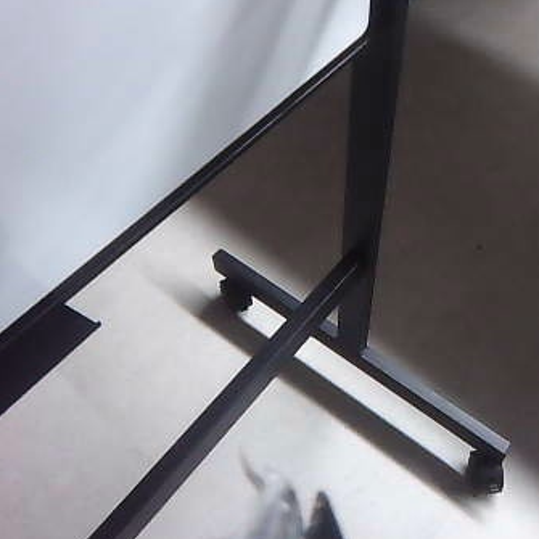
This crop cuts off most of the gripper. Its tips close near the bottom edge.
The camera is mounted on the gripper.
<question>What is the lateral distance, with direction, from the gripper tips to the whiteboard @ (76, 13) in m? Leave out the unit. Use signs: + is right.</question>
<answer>-0.13</answer>
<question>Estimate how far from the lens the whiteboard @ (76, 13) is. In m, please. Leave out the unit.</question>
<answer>0.33</answer>
